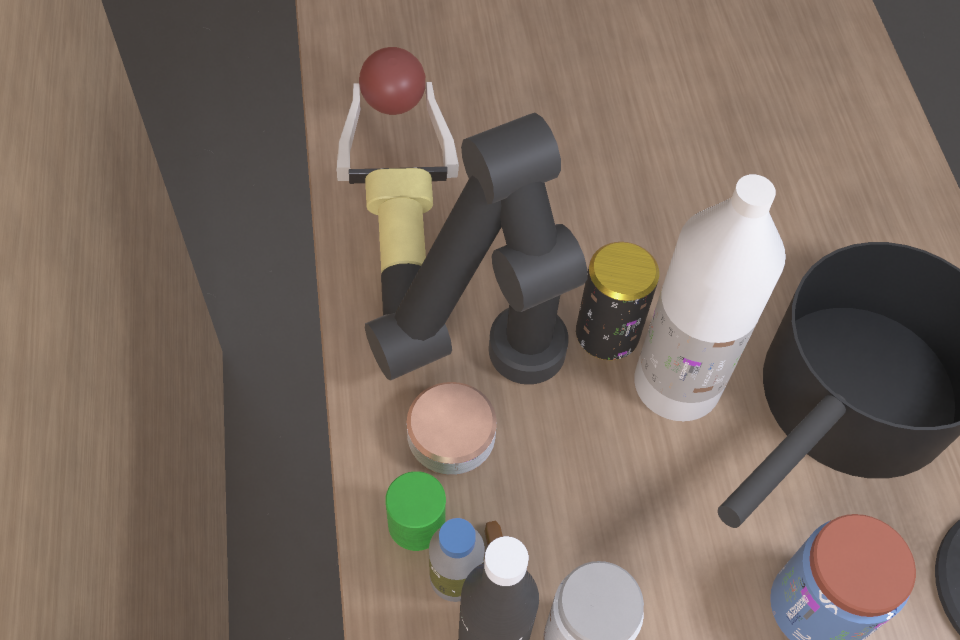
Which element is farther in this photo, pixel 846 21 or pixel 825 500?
pixel 846 21

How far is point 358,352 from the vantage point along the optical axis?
1094mm

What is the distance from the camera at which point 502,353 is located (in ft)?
3.474

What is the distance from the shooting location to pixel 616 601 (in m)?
0.847

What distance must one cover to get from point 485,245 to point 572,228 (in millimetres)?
246

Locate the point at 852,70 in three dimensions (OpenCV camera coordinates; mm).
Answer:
(453, -303, 1320)

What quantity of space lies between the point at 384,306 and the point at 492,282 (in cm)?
14.5

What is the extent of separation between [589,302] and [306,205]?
1.397 metres

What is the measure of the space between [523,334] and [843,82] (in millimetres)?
572

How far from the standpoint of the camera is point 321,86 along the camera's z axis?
1.277m

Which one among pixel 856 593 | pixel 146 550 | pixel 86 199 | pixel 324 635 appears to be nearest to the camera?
pixel 856 593

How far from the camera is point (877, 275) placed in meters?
1.085

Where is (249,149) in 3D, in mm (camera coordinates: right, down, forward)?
(-510, -377, 2401)

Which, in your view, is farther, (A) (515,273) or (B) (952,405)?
(B) (952,405)

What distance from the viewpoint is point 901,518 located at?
1.022m

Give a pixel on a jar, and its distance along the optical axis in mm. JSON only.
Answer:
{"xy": [596, 605], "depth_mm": 845}

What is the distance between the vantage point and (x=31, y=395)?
92.7cm

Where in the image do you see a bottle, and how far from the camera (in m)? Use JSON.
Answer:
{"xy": [710, 302], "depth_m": 0.885}

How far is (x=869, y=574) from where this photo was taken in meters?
0.861
